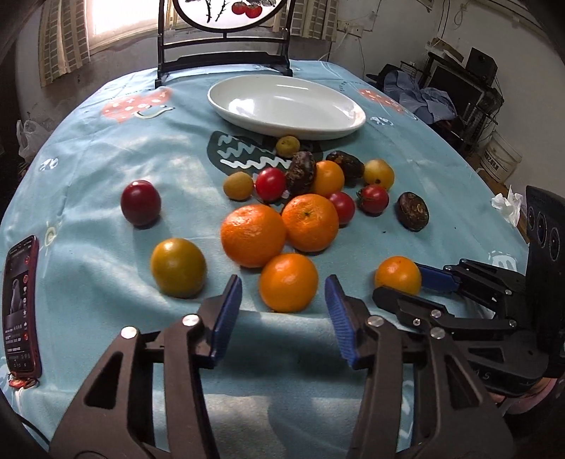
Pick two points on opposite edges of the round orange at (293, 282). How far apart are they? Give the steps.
Actual size ≈ 3.7 cm
Edges: (258, 282), (318, 282)
Size in pixels = 318 - 258 = 60 px
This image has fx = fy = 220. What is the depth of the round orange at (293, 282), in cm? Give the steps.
Depth = focal length × actual size / size in pixels = 220 × 3.7 / 60 = 13.6 cm
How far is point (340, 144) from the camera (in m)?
0.279
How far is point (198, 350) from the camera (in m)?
0.063
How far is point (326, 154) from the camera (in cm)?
26.3
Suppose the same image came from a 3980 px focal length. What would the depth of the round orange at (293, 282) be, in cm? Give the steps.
Depth = focal length × actual size / size in pixels = 3980 × 3.7 / 60 = 245.4 cm
